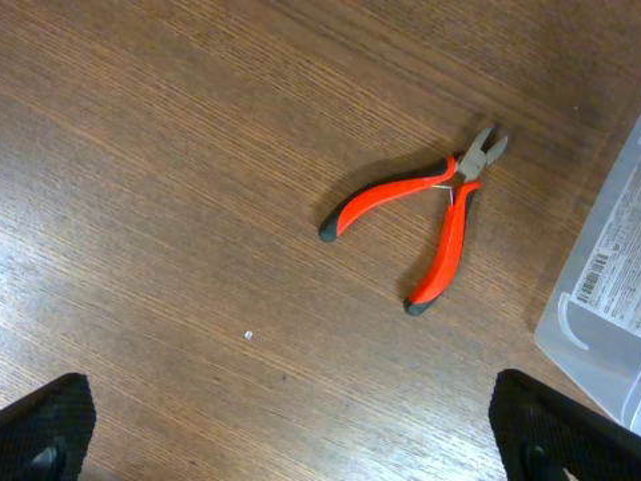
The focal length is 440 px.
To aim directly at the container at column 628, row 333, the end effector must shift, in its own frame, down.
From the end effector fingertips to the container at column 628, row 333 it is 17.7 centimeters.
